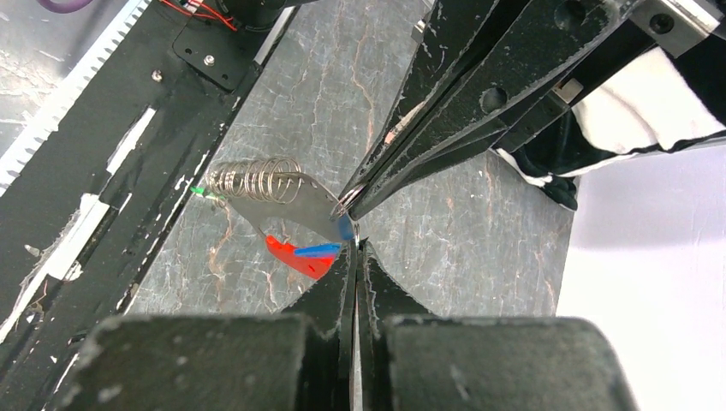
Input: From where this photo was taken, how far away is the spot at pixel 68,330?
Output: It's roughly 0.301 meters from the lens.
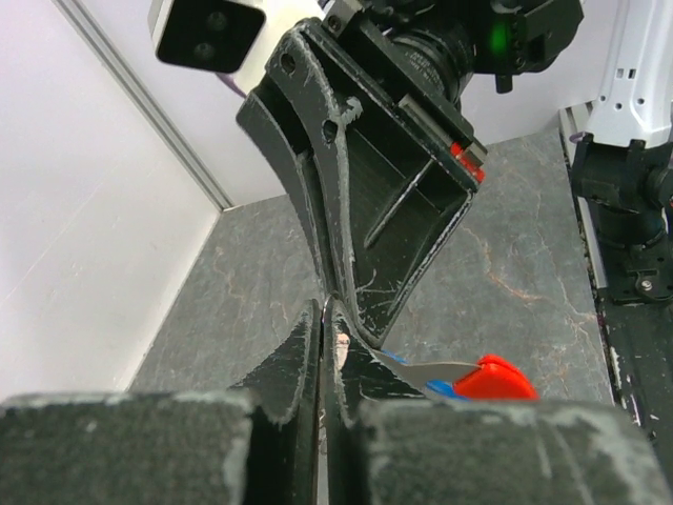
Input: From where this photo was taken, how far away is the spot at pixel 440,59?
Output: It's roughly 0.225 meters from the lens.
